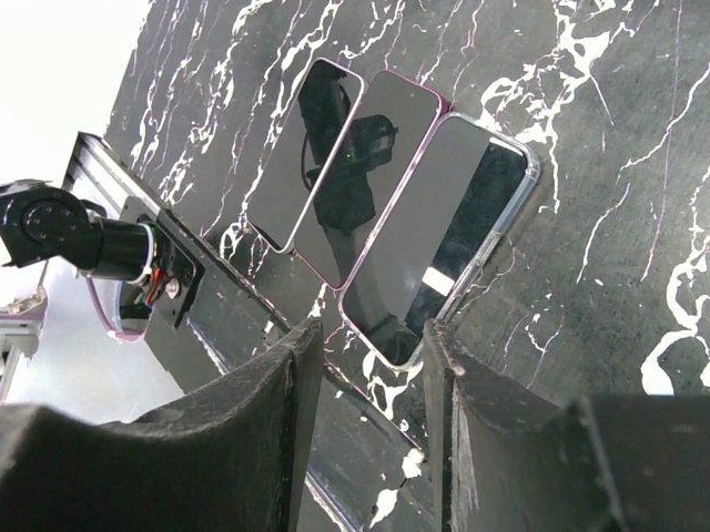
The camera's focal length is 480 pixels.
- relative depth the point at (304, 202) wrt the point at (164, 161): -7.2 inches
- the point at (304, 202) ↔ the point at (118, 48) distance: 20.4 inches
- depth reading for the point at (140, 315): 21.5 inches
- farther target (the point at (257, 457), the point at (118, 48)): the point at (118, 48)
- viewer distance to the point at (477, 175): 10.6 inches
